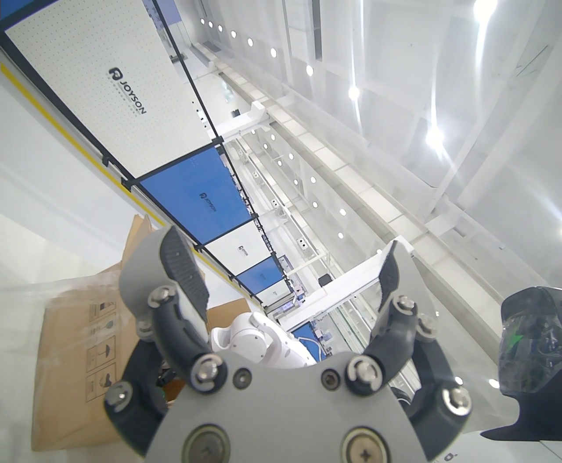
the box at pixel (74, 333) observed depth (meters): 0.29
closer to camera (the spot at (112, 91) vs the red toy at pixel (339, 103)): red toy not visible
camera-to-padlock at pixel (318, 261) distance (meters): padlock not visible
